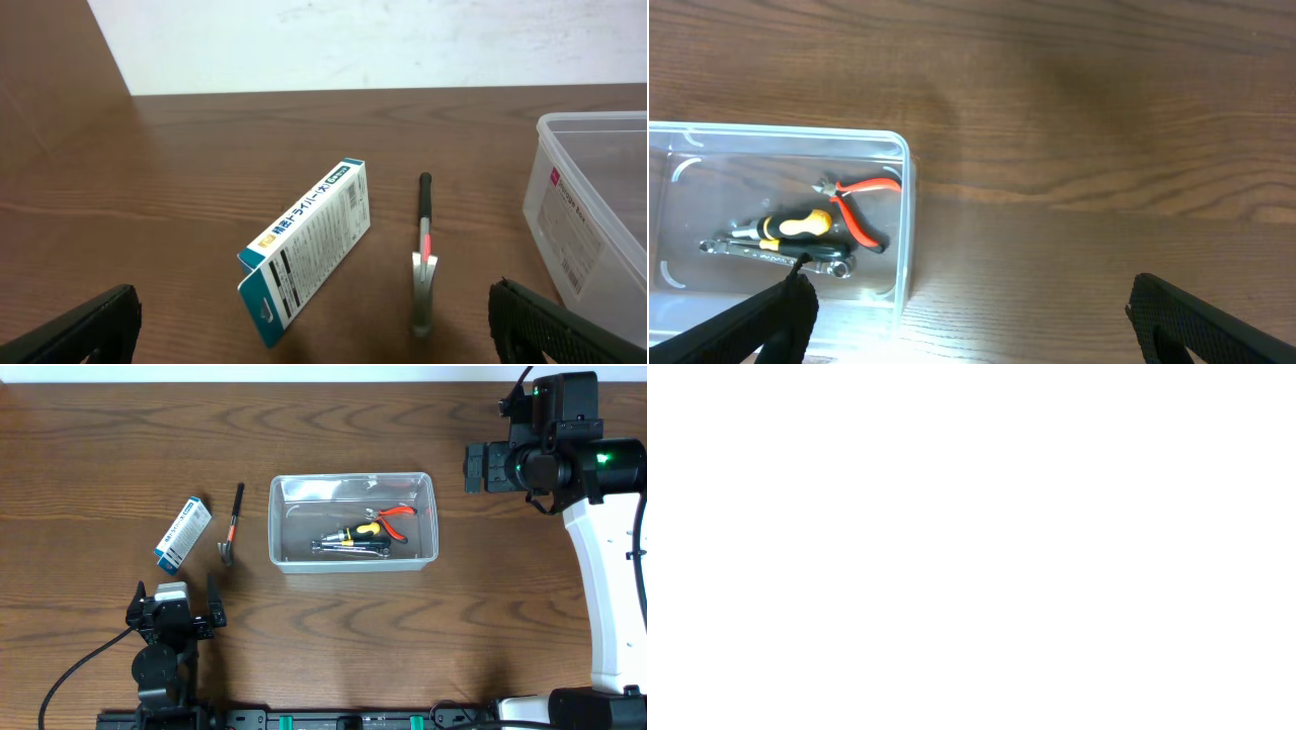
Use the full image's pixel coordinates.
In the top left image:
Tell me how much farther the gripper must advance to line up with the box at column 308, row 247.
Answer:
The approach depth from the fingertips to the box at column 308, row 247 is about 0.129 m.
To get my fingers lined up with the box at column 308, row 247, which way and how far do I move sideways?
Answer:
The lateral shift required before the jaws line up with the box at column 308, row 247 is 0.012 m to the left.
